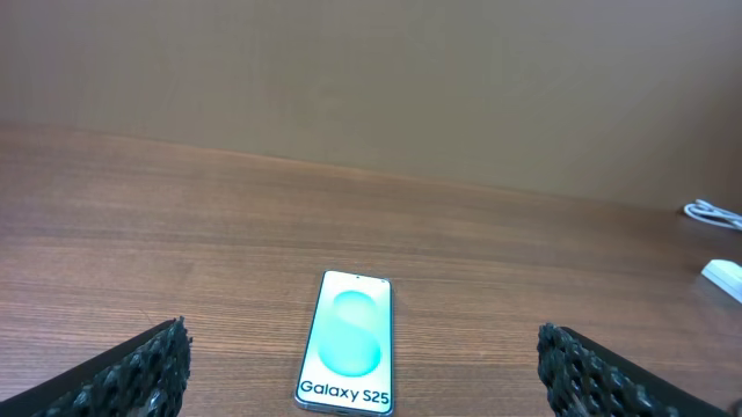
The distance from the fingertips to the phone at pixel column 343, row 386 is twenty centimetres.
